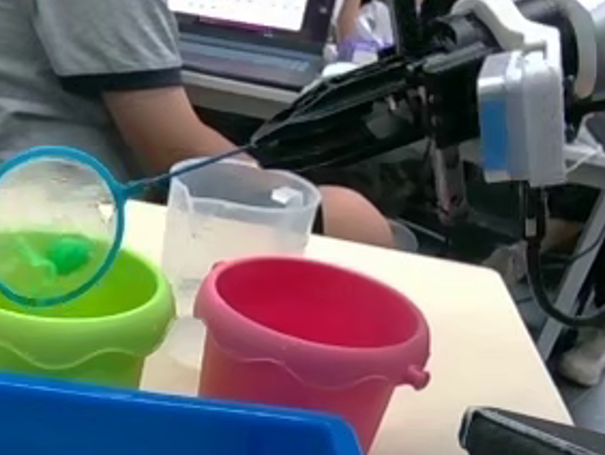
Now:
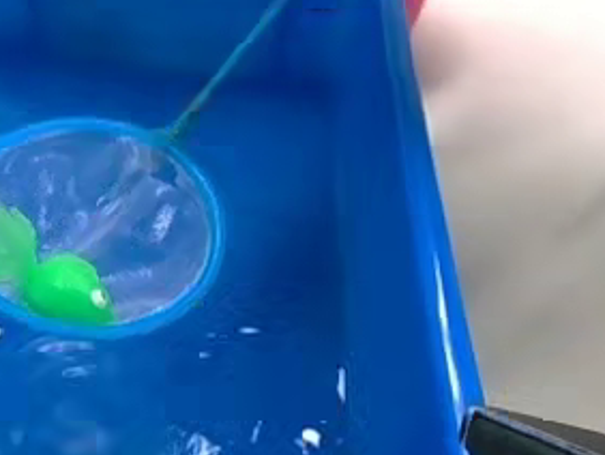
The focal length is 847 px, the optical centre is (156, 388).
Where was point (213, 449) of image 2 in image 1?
out of view
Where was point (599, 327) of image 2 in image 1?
out of view
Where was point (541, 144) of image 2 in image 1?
out of view
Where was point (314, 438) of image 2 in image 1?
out of view
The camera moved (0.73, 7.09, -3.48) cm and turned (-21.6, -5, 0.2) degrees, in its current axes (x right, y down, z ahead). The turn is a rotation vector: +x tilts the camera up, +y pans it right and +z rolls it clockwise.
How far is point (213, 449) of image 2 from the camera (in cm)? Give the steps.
Match in image 1: out of view, so can't triangulate
Depth ≈ 26.0 cm
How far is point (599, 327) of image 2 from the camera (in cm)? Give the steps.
Match in image 1: out of view, so can't triangulate
Depth ≈ 33.3 cm
